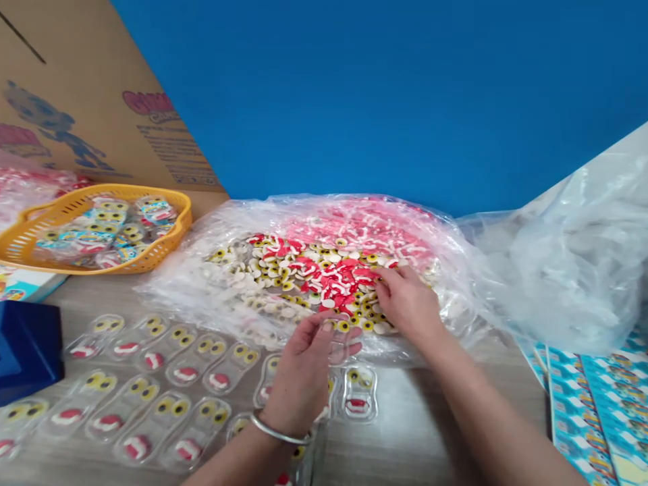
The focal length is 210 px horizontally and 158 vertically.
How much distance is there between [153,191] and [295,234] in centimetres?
29.9

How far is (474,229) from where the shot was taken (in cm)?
39.9

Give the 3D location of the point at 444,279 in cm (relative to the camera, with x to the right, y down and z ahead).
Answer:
(19.7, 7.8, 33.3)

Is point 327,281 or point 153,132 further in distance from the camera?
point 153,132

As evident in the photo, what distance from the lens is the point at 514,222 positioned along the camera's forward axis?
0.425m

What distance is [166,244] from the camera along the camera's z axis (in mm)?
385

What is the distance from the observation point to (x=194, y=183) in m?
0.545

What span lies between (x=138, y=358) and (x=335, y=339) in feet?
0.924

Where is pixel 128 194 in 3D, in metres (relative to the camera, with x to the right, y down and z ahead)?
(-0.396, -0.132, 0.454)

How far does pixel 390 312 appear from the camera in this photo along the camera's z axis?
0.283m

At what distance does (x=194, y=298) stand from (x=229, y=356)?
12.6cm

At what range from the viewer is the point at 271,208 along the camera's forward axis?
1.290 ft

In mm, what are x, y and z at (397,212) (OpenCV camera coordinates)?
(136, -76, 379)

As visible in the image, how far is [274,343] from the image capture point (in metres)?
0.324

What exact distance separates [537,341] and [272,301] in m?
0.453

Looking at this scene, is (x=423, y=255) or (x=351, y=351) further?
(x=423, y=255)

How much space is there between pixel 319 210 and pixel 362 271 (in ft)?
0.564

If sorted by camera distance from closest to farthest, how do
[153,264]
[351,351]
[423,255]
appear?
1. [351,351]
2. [423,255]
3. [153,264]

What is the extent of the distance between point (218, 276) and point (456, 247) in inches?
16.22

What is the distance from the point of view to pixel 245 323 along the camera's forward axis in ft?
1.106

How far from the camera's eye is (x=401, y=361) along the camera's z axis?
0.938 ft

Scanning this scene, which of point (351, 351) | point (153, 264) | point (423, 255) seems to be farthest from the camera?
point (153, 264)
